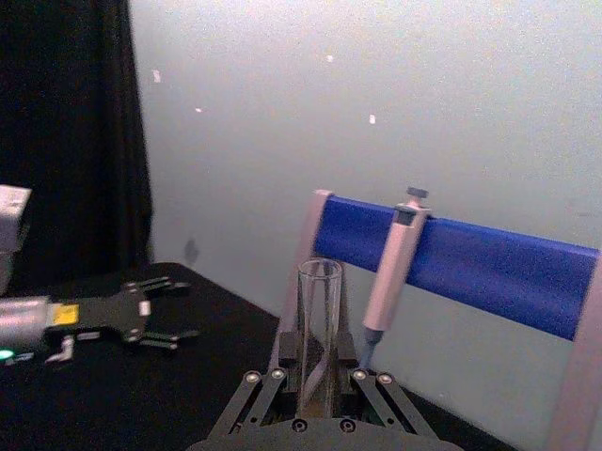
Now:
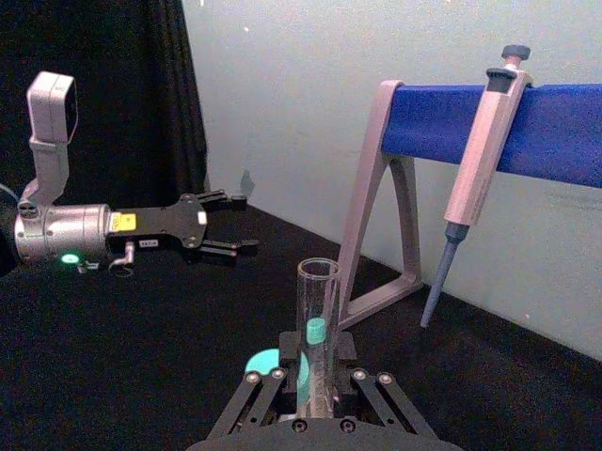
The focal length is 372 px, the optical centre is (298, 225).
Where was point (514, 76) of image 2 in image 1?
[415, 213]
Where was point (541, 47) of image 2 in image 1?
[443, 173]
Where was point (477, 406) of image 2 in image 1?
out of view
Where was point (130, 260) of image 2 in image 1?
[68, 356]
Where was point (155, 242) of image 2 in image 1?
[95, 335]
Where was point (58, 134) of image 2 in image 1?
[8, 245]
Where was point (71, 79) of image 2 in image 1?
[26, 193]
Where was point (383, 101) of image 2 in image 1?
[316, 207]
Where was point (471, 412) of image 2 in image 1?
out of view
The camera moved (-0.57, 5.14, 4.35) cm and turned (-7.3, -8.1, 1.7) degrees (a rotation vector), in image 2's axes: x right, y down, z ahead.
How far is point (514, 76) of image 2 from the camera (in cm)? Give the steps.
Match in image 1: (415, 213)
Lens distortion: small
Without the rotation = (415, 213) rotated by (7.3, 8.1, -1.7) degrees = (477, 158)
Disparity in y = 158 - 76 = 82 px
Pixels from centre = 158 - 225 = -67 px
Depth = (focal length · move down - pixels from centre · move ahead) / disparity = (372 · 5.14 - (-67) · 4.35) / 82 = (1912.08 - (-291.45)) / 82 = 2203.53 / 82 = 26.9 cm
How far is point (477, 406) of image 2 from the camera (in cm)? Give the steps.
Match in image 1: out of view, so can't triangulate
Estimated depth ≈ 32.6 cm
